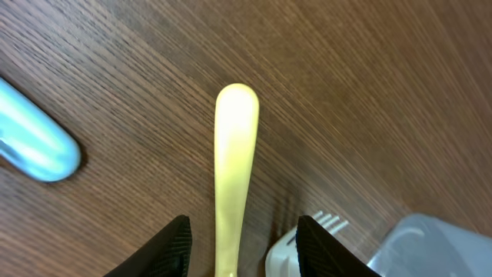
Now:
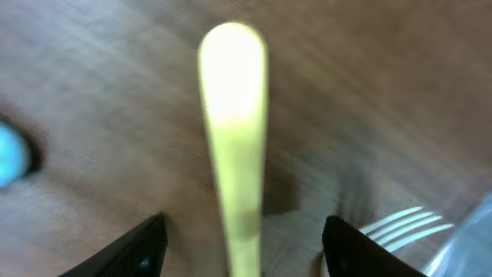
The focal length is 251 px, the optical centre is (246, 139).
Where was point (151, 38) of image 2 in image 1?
[182, 86]
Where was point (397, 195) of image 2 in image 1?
[340, 215]
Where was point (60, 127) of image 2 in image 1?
[105, 140]
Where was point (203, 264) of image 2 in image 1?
[193, 258]
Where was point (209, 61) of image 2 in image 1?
[219, 106]
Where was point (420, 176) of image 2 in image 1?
[356, 202]
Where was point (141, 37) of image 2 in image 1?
[175, 85]
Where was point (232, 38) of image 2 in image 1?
[237, 94]
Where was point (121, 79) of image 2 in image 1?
[156, 111]
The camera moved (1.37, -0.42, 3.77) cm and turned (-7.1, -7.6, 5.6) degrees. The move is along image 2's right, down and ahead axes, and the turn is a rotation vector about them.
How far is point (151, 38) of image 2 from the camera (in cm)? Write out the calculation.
Same point in image 1: (182, 86)
Lens distortion: small
Without the rotation = (182, 86) rotated by (7.1, 7.6, -5.6) degrees = (209, 59)
Disparity in x = 209 − 151 = 58 px
Pixels from centre = 209 − 246 = -37 px
Depth = (focal length × move right − pixels from centre × move ahead) ÷ disparity = (251 × 1.37 − (-37) × 3.77) ÷ 58 = (343.87 − (-139.49)) ÷ 58 = 483.36 ÷ 58 = 8.3 cm
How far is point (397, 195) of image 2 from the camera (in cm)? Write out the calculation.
Same point in image 1: (340, 215)
Lens distortion: small
Without the rotation = (340, 215) rotated by (7.1, 7.6, -5.6) degrees = (383, 174)
Disparity in y = 174 − 195 = -21 px
Pixels from centre = 174 − 139 = 35 px
Depth = (focal length × move down − pixels from centre × move ahead) ÷ disparity = (251 × (-0.42) − 35 × 3.77) ÷ (-21) = (-105.42 − 131.95) ÷ (-21) = -237.37 ÷ (-21) = 11.3 cm
